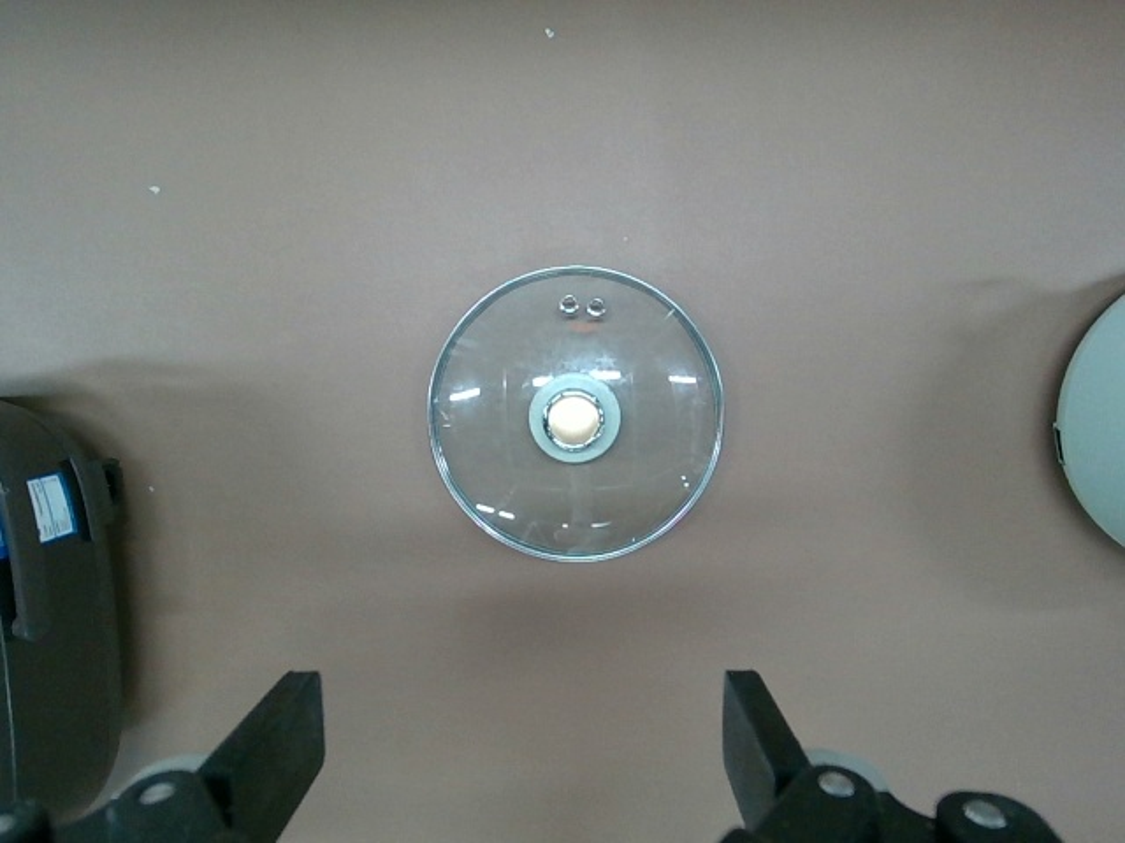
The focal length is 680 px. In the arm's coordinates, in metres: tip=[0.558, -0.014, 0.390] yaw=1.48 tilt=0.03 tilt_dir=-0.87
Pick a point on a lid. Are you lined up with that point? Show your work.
Lid: at (501, 413)
Spot straight below the gripper: (565, 458)
Gap right in the image ≈ -0.052 m
Gap up in the image ≈ 0.031 m
Image right, in the arm's axes = (cos(yaw), sin(yaw)) = (cos(1.48), sin(1.48)) = (0.091, 0.996)
Image up, in the arm's axes = (-sin(yaw), cos(yaw)) = (-0.996, 0.091)
Move = gap right × image right + gap up × image up = -0.052 × (0.091, 0.996) + 0.031 × (-0.996, 0.091) = (-0.036, -0.049) m
Target = tip + move = (0.558, -0.014) + (-0.036, -0.049) = (0.522, -0.063) m
Length of the move = √((-0.036)² + (-0.049)²) = 0.061 m
Lined up (within 0.02 m)? 0.061 ≥ 0.02, so no
